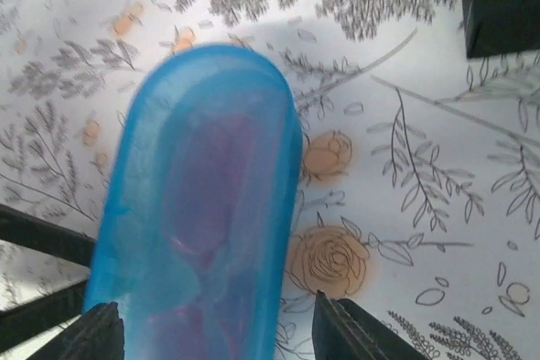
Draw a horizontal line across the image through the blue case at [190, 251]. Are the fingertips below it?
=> yes
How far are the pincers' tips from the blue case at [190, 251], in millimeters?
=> 35 millimeters
